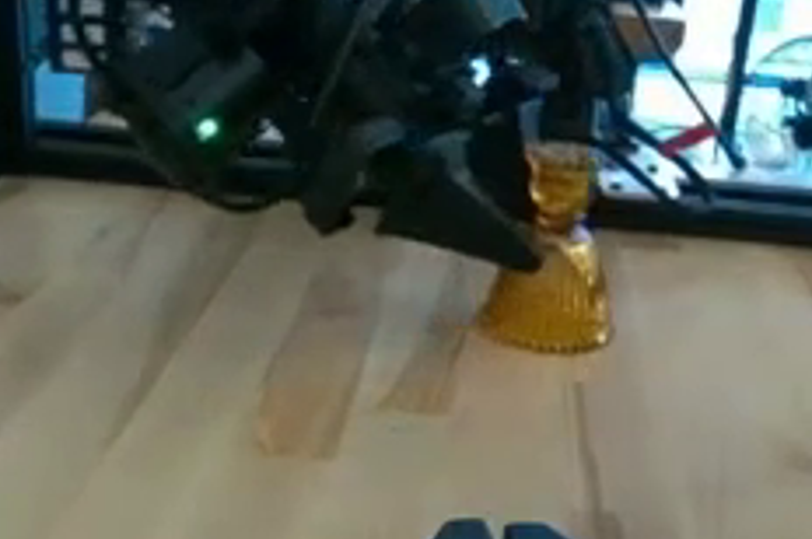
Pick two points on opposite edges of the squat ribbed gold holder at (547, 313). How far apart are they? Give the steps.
Physical size: about 10.4 cm
Opposite edges: (546, 145), (546, 351)
Size in pixels = 351 - 145 = 206 px
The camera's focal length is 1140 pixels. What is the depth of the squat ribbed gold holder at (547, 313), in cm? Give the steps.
Depth = focal length * physical size / size in pixels = 1140 * 10.4 / 206 = 57.6 cm
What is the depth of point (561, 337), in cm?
55.7
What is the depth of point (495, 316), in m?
0.572
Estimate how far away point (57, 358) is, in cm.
51.7
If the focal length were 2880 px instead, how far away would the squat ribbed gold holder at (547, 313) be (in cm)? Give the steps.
Depth = focal length * physical size / size in pixels = 2880 * 10.4 / 206 = 145.4 cm
